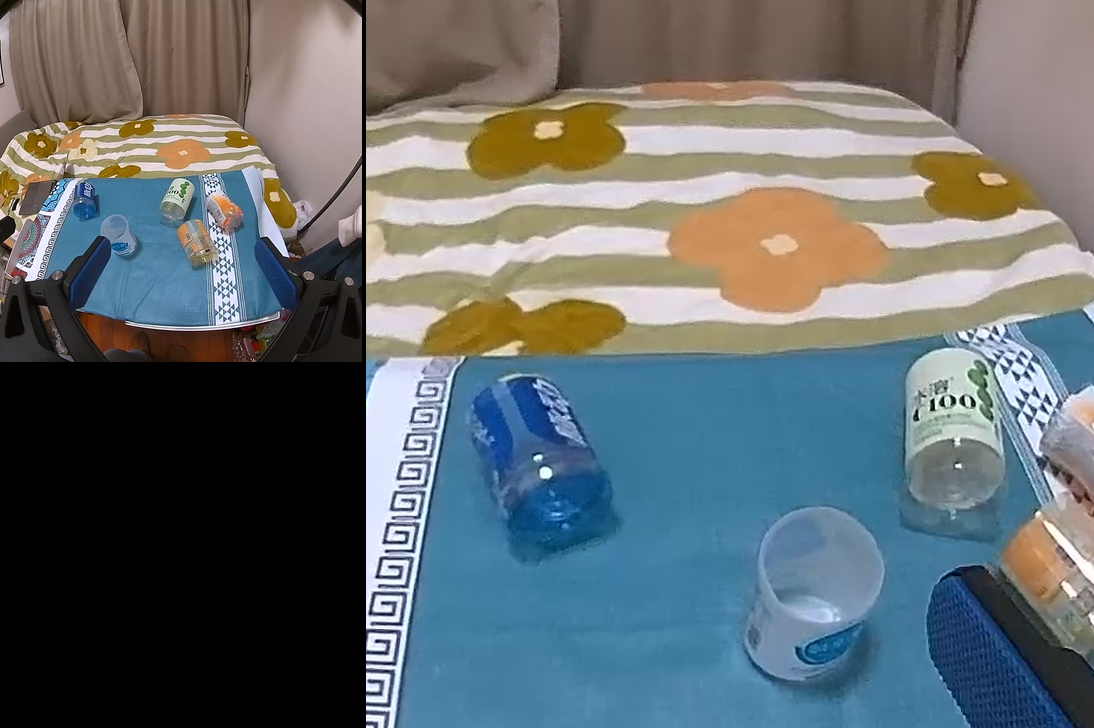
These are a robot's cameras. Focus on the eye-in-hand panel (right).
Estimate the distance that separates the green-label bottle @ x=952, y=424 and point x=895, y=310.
19.2 in
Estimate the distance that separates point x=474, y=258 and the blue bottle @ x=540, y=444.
26.3 in
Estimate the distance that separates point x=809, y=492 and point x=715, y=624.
4.5 in
